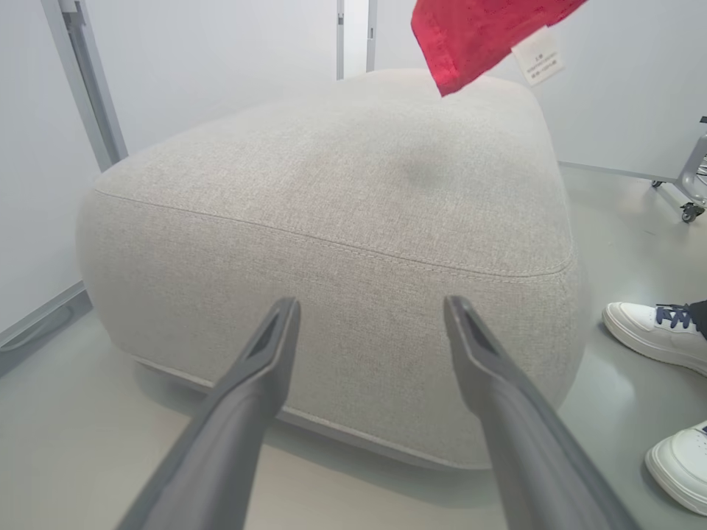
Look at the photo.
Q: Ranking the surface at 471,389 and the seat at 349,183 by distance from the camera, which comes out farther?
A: The seat at 349,183
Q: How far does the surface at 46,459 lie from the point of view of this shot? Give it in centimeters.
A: Around 47.4 centimeters
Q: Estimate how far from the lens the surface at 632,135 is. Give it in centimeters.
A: Around 112.6 centimeters
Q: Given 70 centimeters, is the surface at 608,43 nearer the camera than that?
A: No
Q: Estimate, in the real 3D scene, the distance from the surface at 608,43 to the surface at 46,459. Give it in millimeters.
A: Around 1601 millimeters
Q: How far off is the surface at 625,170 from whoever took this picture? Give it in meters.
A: Around 1.192 meters
